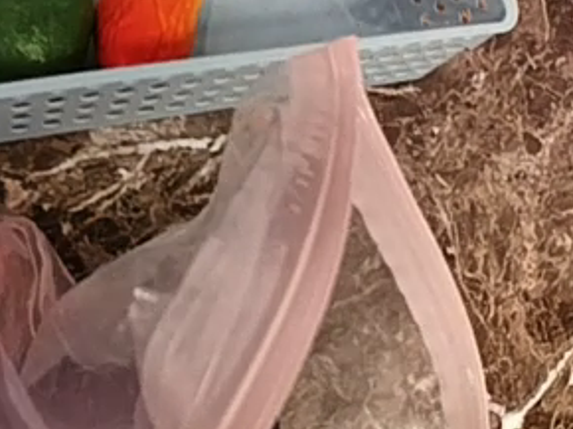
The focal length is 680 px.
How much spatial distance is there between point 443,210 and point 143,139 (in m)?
0.177

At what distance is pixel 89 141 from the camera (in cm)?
32.0

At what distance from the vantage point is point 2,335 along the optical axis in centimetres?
26.1

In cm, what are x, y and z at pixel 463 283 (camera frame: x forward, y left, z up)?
(38.4, -10.2, -4.1)

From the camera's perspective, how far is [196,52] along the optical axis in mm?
350

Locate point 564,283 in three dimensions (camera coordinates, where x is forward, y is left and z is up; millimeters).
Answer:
(414, -179, -48)

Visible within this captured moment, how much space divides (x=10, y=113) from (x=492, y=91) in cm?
30.3

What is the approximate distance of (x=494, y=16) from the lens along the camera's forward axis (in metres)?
0.339

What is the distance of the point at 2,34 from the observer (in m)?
0.251

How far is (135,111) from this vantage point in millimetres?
307

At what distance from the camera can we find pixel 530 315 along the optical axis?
0.398 m

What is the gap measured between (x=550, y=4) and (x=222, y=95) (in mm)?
298

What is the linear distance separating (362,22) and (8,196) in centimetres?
22.7

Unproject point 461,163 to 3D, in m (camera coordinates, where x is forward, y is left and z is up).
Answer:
(0.403, -0.106, 0.029)

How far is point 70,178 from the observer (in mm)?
312

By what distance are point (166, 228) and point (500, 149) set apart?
0.221 meters

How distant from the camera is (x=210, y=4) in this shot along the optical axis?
1.180 feet
